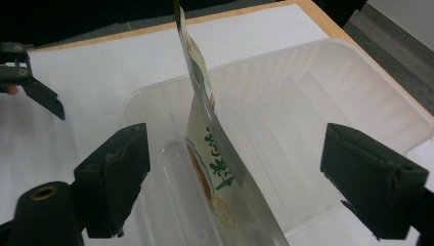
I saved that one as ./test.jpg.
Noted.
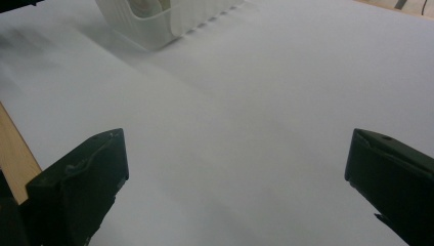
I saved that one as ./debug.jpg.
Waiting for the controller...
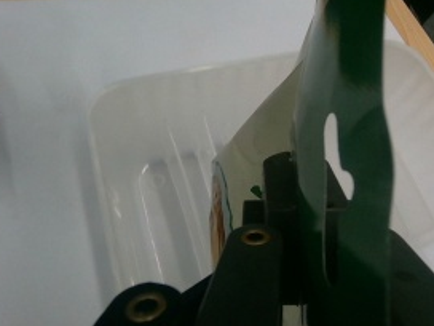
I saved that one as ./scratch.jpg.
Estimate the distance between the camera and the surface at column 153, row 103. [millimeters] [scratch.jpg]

231 mm

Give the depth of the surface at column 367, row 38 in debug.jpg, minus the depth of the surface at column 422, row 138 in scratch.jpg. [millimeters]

64 mm

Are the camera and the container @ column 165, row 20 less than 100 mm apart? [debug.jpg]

no

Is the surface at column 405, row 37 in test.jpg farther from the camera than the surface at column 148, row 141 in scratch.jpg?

yes

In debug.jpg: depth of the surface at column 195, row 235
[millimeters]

169 mm

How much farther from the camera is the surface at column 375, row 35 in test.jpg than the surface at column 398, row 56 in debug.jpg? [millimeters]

1166 mm

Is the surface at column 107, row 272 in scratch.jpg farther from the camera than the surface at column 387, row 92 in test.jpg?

yes

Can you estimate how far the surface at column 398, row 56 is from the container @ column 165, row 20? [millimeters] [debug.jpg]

306 mm

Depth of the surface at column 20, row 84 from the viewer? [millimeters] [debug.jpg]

283 mm

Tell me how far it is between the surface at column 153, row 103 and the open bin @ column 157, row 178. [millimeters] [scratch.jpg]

73 mm

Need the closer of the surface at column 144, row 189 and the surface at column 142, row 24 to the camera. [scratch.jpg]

the surface at column 144, row 189

